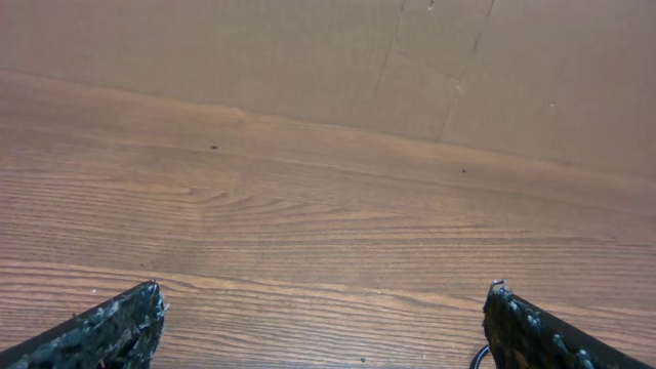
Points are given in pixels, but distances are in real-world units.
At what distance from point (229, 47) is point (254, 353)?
466 mm

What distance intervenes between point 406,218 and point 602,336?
0.718 feet

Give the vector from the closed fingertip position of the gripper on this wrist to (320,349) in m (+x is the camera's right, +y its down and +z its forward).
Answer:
(-0.005, 0.090, 0.155)

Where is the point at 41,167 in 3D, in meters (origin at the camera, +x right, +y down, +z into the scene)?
(-0.309, -0.019, 0.354)

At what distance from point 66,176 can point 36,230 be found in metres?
0.083

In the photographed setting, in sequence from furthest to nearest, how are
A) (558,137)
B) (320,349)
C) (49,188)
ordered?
(558,137) > (49,188) > (320,349)

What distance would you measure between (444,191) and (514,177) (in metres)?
0.183

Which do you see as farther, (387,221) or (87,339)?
(387,221)

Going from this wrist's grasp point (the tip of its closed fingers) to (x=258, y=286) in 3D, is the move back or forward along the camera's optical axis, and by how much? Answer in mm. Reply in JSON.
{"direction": "forward", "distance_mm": 191}

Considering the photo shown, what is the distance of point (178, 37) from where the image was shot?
20.53 inches

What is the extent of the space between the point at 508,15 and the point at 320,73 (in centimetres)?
32.5

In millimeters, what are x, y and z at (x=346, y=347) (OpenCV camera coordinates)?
(14, 126, 256)

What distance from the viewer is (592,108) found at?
63.8 cm

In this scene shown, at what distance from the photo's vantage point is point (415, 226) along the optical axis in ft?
1.327

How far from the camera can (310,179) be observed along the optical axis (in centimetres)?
44.3

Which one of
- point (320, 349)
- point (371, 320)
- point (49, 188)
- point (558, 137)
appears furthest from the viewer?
point (558, 137)

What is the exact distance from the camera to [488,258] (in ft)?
1.248

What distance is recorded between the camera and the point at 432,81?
0.590m

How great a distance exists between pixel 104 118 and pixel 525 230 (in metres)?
0.603

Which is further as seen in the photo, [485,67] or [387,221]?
[485,67]

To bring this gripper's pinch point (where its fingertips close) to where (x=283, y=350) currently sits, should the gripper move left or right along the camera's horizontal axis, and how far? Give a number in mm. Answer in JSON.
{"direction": "left", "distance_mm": 32}

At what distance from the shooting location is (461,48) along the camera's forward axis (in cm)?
56.5

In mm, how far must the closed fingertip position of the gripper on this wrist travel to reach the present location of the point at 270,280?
211

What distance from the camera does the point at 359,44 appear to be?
1.800ft

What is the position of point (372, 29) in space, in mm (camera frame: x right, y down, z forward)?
(71, -253, 538)

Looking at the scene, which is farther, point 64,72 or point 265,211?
point 64,72

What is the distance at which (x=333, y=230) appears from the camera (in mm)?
368
